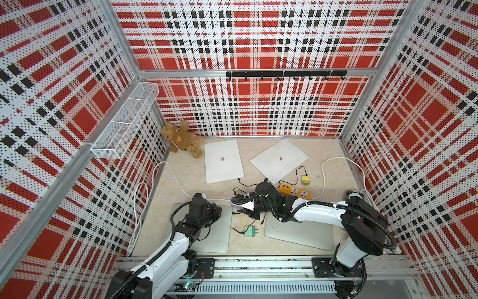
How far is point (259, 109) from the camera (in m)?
1.134
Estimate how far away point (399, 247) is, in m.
0.825
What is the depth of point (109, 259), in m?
0.738
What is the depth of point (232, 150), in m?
1.155
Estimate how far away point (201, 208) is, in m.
0.684
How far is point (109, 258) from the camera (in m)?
0.738
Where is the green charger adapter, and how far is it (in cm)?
(251, 230), 82.7 cm
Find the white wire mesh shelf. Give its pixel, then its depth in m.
(117, 133), 0.725 m
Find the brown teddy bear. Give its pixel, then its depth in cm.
(180, 138), 111.7 cm
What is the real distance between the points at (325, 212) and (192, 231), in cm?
43.2
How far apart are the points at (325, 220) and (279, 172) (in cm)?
52.5
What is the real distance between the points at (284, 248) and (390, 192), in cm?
57.3
